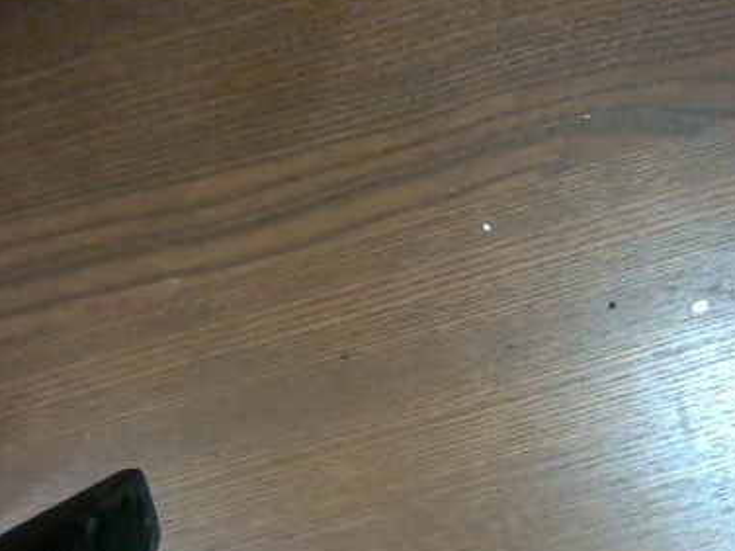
- Range to pixel x=528, y=491?
A. 3.6 cm
B. 6.7 cm
C. 12.3 cm
D. 22.6 cm
- D
- Which one is closer up, pixel x=239, y=67 or pixel x=309, y=520?
A. pixel x=309, y=520
B. pixel x=239, y=67
- B
- What distance separates pixel x=432, y=229 from the camera?
A. 20.1 cm
B. 33.5 cm
- A
- From pixel x=77, y=84, how far is pixel x=143, y=333?
A. 7.7 cm
B. 4.7 cm
- A
- At what distance from the camera does pixel x=601, y=464 appear?
A. 11.9 cm
B. 22.2 cm
- B
- Less than 10 cm from the camera: is that where pixel x=143, y=333 is?
A. Yes
B. No
- B
- Checking: how far is pixel x=432, y=229 from pixel x=601, y=464?
A. 24.9 cm
B. 16.3 cm
C. 10.7 cm
- C
- For the log: distance between pixel x=239, y=67 and pixel x=309, y=520?
A. 26.9 cm
B. 15.6 cm
- B
